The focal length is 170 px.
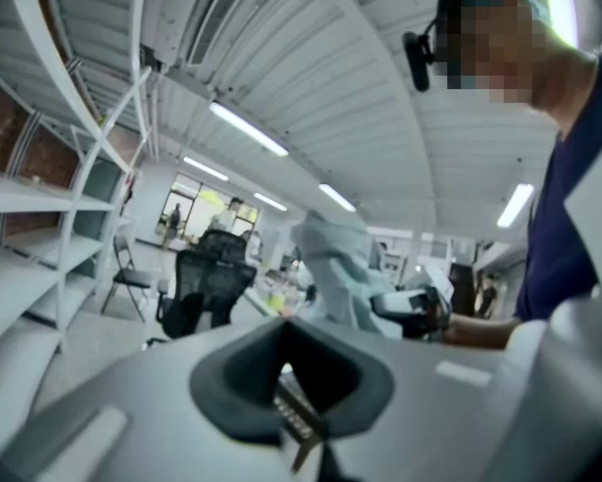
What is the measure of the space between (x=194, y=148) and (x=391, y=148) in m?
3.643

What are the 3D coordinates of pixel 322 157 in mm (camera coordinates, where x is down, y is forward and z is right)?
(-1366, 2613, 370)

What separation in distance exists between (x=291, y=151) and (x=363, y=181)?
54.79 inches

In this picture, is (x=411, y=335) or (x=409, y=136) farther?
(x=409, y=136)

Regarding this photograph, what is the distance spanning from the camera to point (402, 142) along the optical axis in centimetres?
179.8

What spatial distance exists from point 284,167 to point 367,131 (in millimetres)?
1889

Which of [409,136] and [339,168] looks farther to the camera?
[339,168]

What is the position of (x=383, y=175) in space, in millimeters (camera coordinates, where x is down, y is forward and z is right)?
(-1066, 2594, 1379)

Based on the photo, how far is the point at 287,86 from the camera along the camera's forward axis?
1431 millimetres

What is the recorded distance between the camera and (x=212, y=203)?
424.6 centimetres

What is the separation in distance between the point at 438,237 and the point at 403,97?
339.8cm

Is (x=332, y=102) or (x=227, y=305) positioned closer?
(x=227, y=305)

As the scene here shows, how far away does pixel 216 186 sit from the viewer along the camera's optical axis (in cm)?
423.7

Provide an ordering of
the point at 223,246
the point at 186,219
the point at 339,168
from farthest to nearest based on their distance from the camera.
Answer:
1. the point at 186,219
2. the point at 339,168
3. the point at 223,246

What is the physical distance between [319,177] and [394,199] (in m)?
1.555

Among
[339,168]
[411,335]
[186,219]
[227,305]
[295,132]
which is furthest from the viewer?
[186,219]

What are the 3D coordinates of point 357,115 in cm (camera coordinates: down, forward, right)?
(-141.2, 163.3, 67.2)

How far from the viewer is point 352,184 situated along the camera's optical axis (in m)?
3.179

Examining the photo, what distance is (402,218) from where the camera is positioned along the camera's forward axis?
3.909 metres

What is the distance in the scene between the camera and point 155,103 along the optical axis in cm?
133.0

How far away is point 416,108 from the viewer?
1.267 metres

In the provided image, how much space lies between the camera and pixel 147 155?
10.520 feet

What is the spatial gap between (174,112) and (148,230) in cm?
320.6
